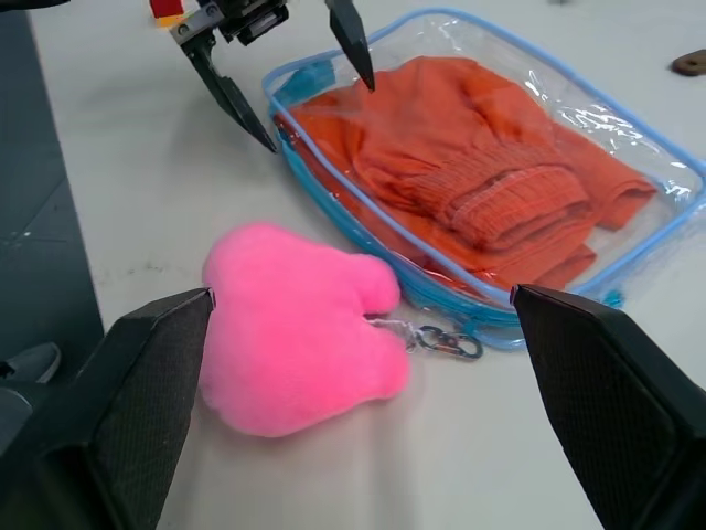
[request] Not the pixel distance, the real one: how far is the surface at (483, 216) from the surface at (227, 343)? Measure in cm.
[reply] 14.6 centimetres
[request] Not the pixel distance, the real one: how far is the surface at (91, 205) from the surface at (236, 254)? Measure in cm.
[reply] 16.4 centimetres
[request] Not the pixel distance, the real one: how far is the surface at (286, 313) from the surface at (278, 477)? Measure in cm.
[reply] 7.1 centimetres
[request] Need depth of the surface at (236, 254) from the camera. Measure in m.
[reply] 0.188 metres
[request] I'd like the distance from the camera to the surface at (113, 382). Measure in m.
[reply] 0.061 metres
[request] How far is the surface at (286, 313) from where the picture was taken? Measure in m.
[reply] 0.173 metres
